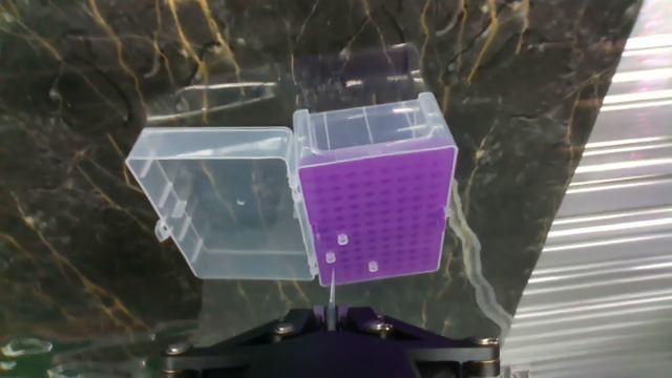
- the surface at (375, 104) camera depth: 10.5 inches
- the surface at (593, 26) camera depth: 9.7 inches
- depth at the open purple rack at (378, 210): 10.6 inches
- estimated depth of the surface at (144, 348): 18.3 inches
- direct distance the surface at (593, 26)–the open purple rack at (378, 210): 5.8 inches
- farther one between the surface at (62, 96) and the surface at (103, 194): The surface at (103, 194)
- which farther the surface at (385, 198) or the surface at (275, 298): The surface at (275, 298)
